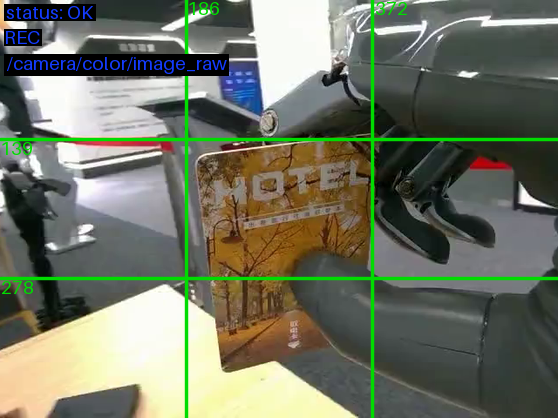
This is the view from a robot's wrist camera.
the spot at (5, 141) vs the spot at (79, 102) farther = The spot at (79, 102)
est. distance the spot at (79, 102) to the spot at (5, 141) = 5.91 meters
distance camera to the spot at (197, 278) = 2.12 meters
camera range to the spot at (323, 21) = 2.96 meters
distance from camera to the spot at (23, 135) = 1.63 meters
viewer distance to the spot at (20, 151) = 1.55 meters
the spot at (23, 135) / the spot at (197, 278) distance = 1.06 meters
